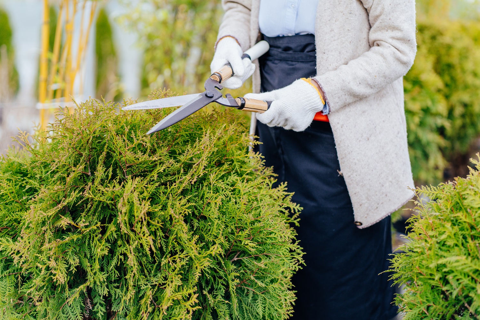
Prompt: Could you estimate how far the metal blade @ [163, 102] is from the camera?
A: 576 mm
B: 2069 mm
C: 1091 mm
Response: C: 1091 mm

Prompt: Let's figure out how wide the white knit glove @ [290, 106] is.
A: 193 mm
B: 358 mm
C: 665 mm
D: 104 mm
Response: D: 104 mm

Prompt: What's the physical length of the metal blade @ [163, 102]?
A: 175 mm
B: 116 mm
Response: A: 175 mm

Prompt: How much distance separates the camera from the shear handle @ [246, 54]?
A: 1309 mm
B: 2574 mm
C: 338 mm
D: 666 mm
Response: A: 1309 mm

Prompt: Estimate the distance between the camera and the white knit glove @ [290, 106].
A: 1155 mm
B: 777 mm
Response: A: 1155 mm

